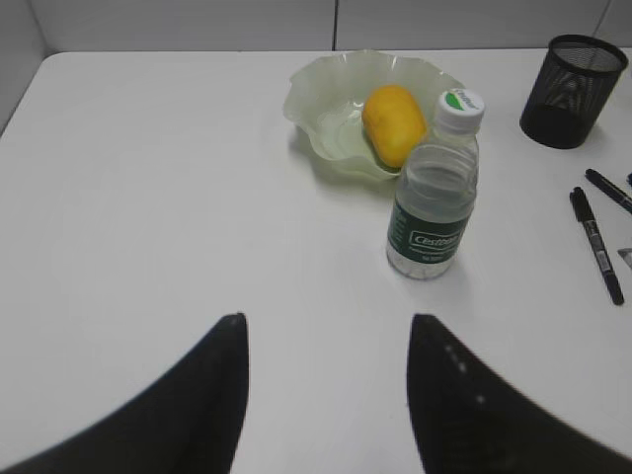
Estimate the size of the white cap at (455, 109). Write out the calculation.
True span: about 3.0 cm
Opposite edges: (437, 106), (482, 115)
Span in the image = sqrt((482 - 437)^2 + (115 - 106)^2) = 46 px
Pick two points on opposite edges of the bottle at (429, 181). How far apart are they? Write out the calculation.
True span: about 5.7 cm
Opposite edges: (400, 175), (476, 191)
Span in the image = sqrt((476 - 400)^2 + (191 - 175)^2) = 78 px
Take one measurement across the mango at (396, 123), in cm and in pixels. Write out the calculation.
True span: about 6.1 cm
Opposite edges: (369, 137), (421, 111)
Span in the image = sqrt((421 - 369)^2 + (137 - 111)^2) = 58 px
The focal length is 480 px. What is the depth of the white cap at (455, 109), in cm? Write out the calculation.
Depth = focal length * true span / span in the image = 480 * 3.0 / 46 = 31.3 cm
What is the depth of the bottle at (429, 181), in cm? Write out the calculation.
Depth = focal length * true span / span in the image = 480 * 5.7 / 78 = 35.1 cm
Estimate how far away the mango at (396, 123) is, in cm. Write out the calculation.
Depth = focal length * true span / span in the image = 480 * 6.1 / 58 = 50.5 cm
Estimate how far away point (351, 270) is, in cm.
43.4
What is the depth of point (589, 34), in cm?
73.1
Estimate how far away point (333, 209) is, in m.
0.48
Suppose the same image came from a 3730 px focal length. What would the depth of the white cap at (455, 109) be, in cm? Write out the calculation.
Depth = focal length * true span / span in the image = 3730 * 3.0 / 46 = 243.3 cm
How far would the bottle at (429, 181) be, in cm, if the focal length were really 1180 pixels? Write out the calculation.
Depth = focal length * true span / span in the image = 1180 * 5.7 / 78 = 86.2 cm
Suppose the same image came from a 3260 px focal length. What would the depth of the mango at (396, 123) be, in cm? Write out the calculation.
Depth = focal length * true span / span in the image = 3260 * 6.1 / 58 = 342.9 cm
